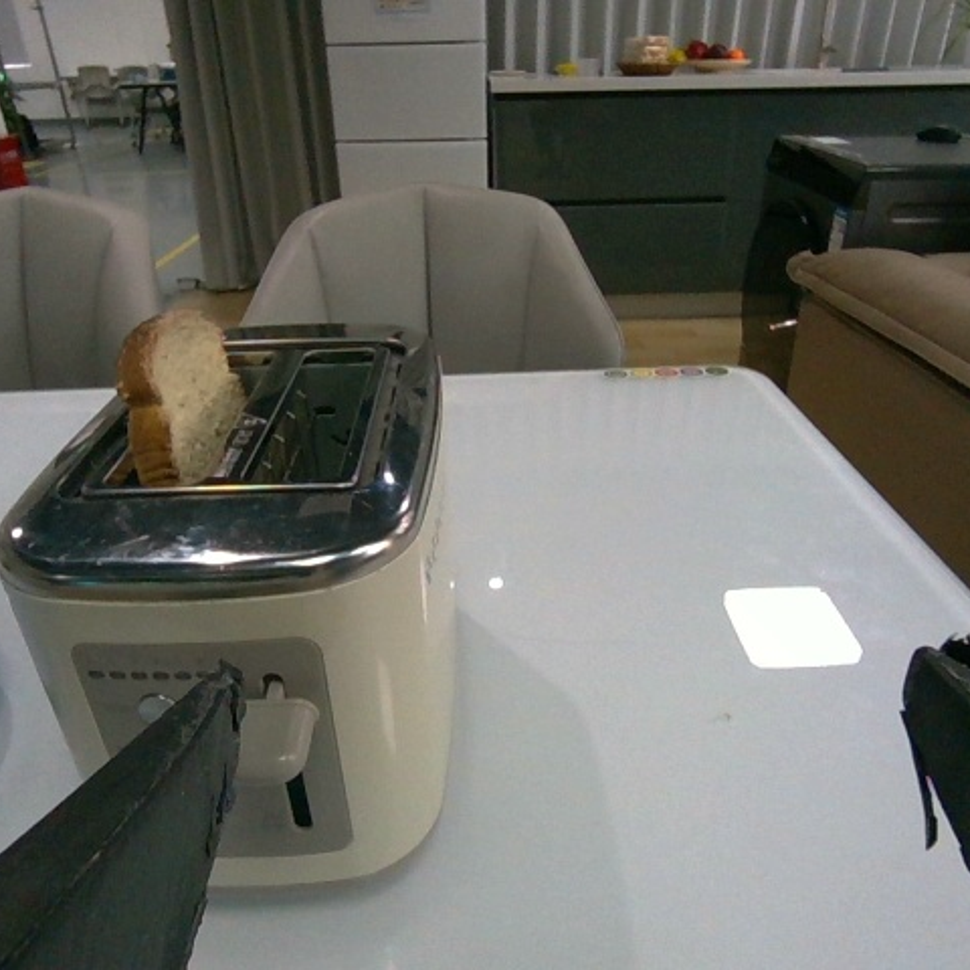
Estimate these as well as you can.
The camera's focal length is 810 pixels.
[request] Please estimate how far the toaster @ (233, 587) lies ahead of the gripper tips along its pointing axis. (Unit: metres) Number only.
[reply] 0.128
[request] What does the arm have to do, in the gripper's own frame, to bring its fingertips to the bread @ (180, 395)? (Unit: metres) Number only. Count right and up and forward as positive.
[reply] -0.135, -0.066, 0.244
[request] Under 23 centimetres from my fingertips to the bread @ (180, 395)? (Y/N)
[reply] N
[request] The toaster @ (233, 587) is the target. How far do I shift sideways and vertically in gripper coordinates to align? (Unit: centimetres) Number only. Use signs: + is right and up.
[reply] -8.4, -8.2
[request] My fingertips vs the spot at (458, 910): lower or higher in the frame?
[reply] higher
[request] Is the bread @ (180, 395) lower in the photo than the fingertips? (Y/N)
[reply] N
